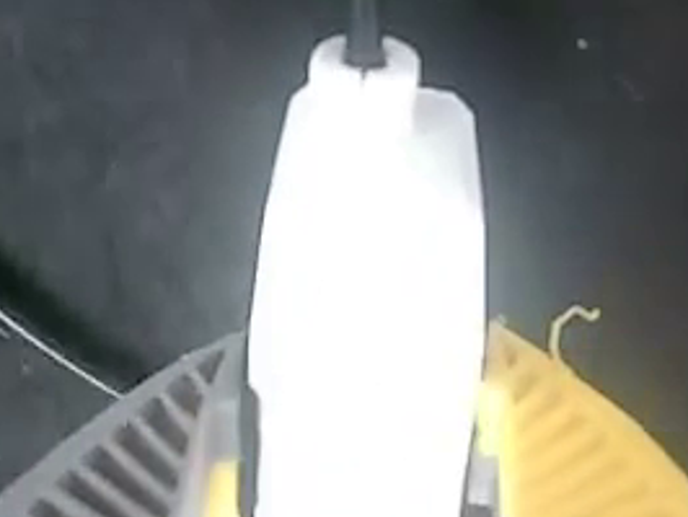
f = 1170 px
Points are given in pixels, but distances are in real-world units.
[request] Length of the straight line joining the point at (213,189) and the point at (177,81)?
[reply] 0.015 m
[request] Length of the straight line joining the white plug at (365,226) and the point at (536,19)?
[reply] 0.037 m
[request] Length of the straight line joining the point at (37,321) and the point at (45,233)?
[reply] 0.014 m
[request] Length of the straight line joining the point at (164,290) and the point at (247,117)?
[reply] 0.027 m
[request] Estimate how far from the lens the point at (213,189) is.
[reply] 0.141 m
[request] What's the depth of the white plug at (365,226) in this frame?
[reply] 0.112 m
[request] Quick one: depth of the point at (247,117)?
[reply] 0.136 m
[request] Give me the range from the camera to the point at (37,321).
[reply] 0.151 m
